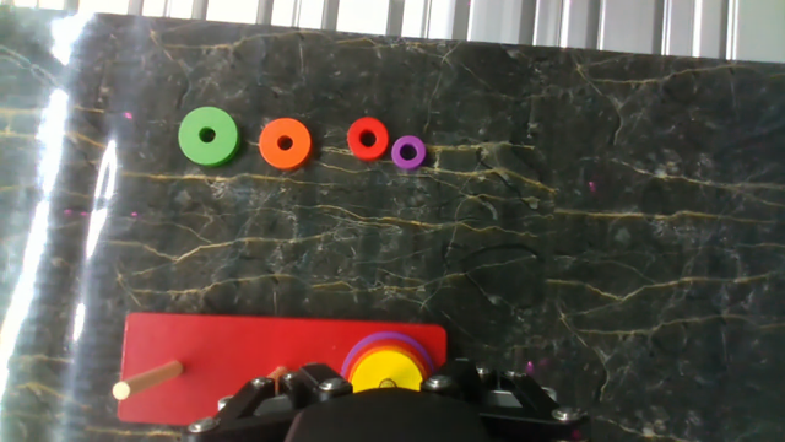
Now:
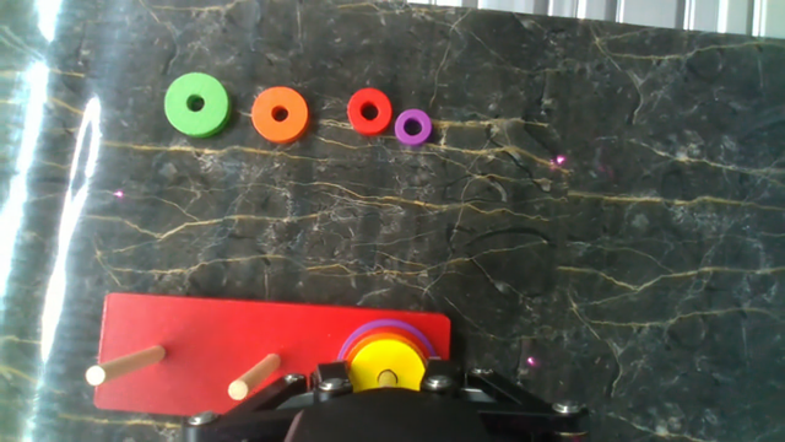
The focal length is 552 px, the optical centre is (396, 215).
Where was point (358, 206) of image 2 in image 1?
[359, 227]
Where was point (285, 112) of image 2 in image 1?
[289, 141]
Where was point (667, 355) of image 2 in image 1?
[652, 361]
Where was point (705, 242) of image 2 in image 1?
[685, 254]
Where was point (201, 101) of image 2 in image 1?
[212, 133]
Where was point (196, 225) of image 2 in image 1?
[210, 247]
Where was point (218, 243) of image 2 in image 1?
[230, 264]
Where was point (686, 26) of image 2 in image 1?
[663, 51]
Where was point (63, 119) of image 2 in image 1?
[85, 152]
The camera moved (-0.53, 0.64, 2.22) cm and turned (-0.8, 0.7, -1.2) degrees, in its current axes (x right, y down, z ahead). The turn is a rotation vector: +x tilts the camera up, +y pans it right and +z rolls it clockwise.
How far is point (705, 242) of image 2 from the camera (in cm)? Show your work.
In image 1: (685, 254)
Lens distortion: small
With the camera's turn undone = (685, 254) rotated by (0.8, -0.7, 1.2) degrees = (675, 252)
Shift in x = 675 - 705 = -30 px
Pixels from centre = 675 - 396 = 279 px
Depth = (focal length * move right - pixels from centre * move ahead) / shift = (552 * (-0.53) - 279 * 2.22) / (-30) = (-292.56 - 619.38) / (-30) = -911.94 / (-30) = 30.4 cm
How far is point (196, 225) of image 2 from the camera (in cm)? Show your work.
In image 1: (210, 247)
Lens distortion: small
With the camera's turn undone = (210, 247) rotated by (0.8, -0.7, 1.2) degrees = (202, 235)
Shift in y = 235 - 225 = 10 px
Pixels from centre = 235 - 215 = 20 px
Depth = (focal length * move down - pixels from centre * move ahead) / shift = (552 * 0.64 - 20 * 2.22) / 10 = (353.28 - 44.4) / 10 = 308.88 / 10 = 30.9 cm
